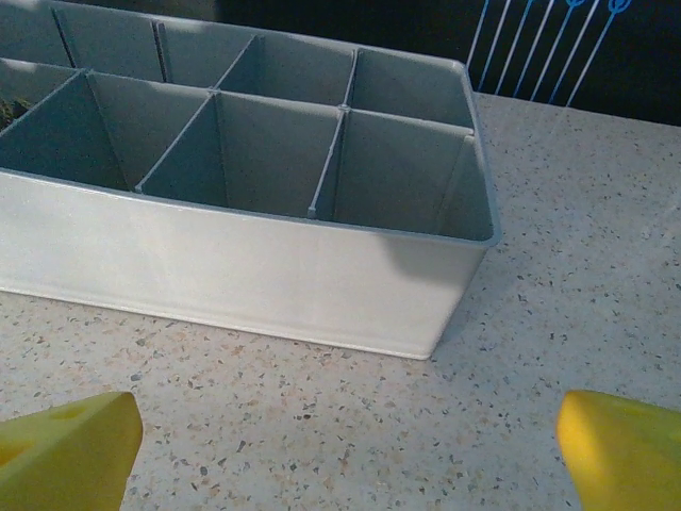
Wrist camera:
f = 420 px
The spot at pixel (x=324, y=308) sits 0.17 m from the camera.
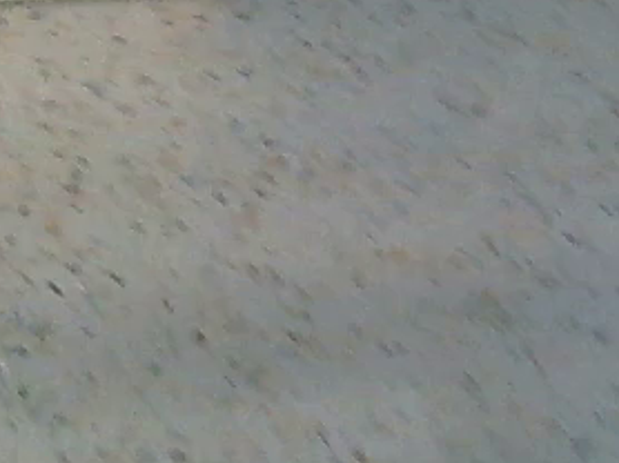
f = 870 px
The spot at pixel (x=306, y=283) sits 0.19 m from the camera.
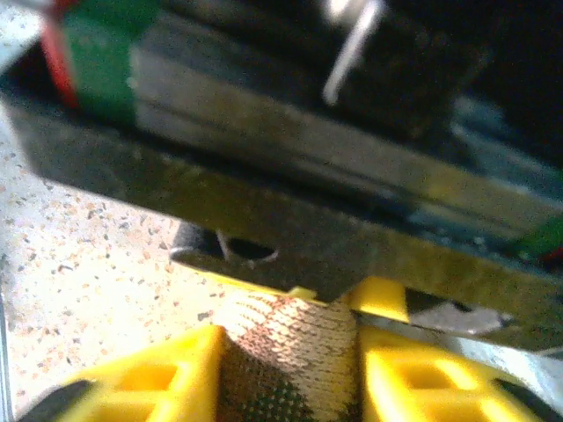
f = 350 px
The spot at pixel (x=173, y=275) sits 0.13 m from the camera.
